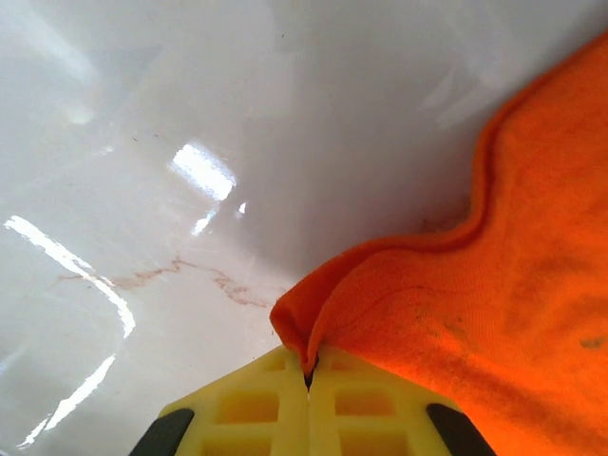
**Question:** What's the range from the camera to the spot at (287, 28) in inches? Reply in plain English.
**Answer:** The range from the camera to the spot at (287, 28) is 3.1 in.

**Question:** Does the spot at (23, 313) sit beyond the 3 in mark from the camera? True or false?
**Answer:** True

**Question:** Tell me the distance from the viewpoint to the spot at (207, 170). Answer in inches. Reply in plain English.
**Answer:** The spot at (207, 170) appears at a camera distance of 3.8 in.

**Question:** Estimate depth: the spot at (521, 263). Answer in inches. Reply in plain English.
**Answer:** The picture puts the spot at (521, 263) at a depth of 3.9 in.

